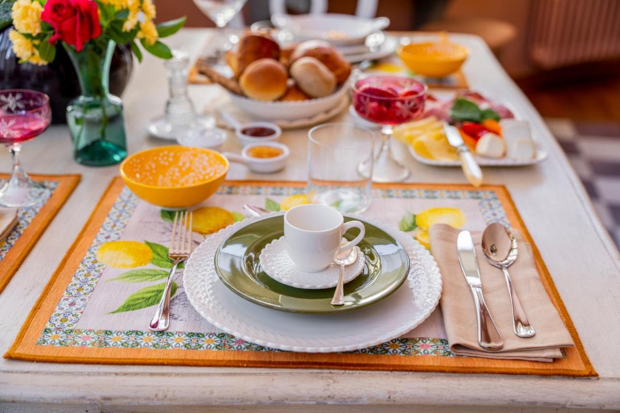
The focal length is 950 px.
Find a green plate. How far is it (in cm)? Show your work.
Pixel: (304, 300)
Edges: (215, 267), (407, 274)
Apparent size = √((407 - 215)² + (274 - 267)²) = 192 px
Actual size ≈ 20.6 cm
Depth = focal length · actual size / apparent size = 950 · 20.6 / 192 = 101.9 cm
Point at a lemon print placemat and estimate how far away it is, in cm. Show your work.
Pixel: (139, 273)
Edges: (39, 300), (547, 273)
Apparent size = √((547 - 39)² + (300 - 273)²) = 509 px
Actual size ≈ 56.1 cm
Depth = focal length · actual size / apparent size = 950 · 56.1 / 509 = 104.7 cm
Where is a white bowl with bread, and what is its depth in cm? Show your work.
Pixel: (285, 79)
Edges: (199, 70), (348, 82)
Apparent size = √((348 - 199)² + (82 - 70)²) = 149 px
Actual size ≈ 24.3 cm
Depth = focal length · actual size / apparent size = 950 · 24.3 / 149 = 154.9 cm
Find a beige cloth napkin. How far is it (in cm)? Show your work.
Pixel: (496, 302)
Edges: (429, 234), (560, 357)
Apparent size = √((560 - 429)² + (357 - 234)²) = 180 px
Actual size ≈ 19.3 cm
Depth = focal length · actual size / apparent size = 950 · 19.3 / 180 = 101.9 cm
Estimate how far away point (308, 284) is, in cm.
98.9
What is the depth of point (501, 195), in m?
1.304
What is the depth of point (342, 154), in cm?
123.3
